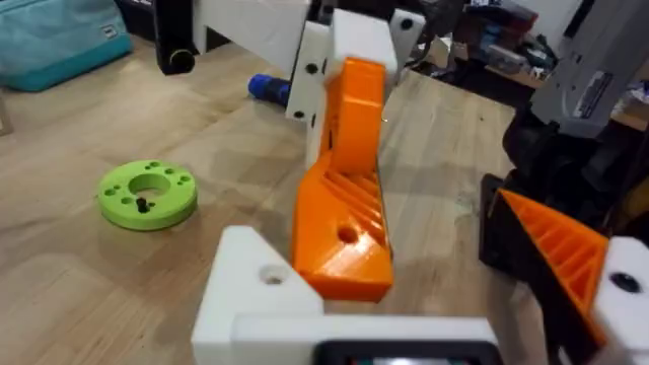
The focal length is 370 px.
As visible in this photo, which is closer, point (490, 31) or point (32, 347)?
point (32, 347)

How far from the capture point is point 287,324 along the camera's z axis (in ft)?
0.31

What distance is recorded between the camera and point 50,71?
48.6cm

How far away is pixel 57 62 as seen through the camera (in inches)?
19.46

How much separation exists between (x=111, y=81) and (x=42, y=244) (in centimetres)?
31.8

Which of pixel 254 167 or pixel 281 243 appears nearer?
pixel 281 243

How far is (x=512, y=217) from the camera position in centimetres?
15.1

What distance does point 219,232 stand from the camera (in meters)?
0.36

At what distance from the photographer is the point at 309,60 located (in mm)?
232

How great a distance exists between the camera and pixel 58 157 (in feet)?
1.29

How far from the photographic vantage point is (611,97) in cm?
35.4

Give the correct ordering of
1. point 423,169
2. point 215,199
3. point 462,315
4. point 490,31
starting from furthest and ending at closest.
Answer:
point 490,31 → point 423,169 → point 215,199 → point 462,315

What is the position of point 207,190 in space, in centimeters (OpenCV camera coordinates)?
(-12.6, 0.4, 40.8)

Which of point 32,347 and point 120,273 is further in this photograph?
point 120,273

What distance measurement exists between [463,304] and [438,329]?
0.31 m

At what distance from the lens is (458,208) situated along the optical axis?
1.636 ft

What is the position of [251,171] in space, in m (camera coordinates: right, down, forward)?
(-0.085, -0.018, 0.453)

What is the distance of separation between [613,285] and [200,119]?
1.641 ft

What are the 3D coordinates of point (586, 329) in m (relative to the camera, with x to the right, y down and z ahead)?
(0.073, 0.039, 0.101)

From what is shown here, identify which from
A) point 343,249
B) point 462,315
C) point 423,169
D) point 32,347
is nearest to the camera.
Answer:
point 343,249

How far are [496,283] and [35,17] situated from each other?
25.31 inches

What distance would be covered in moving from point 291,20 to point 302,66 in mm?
34

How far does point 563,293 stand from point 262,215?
315mm
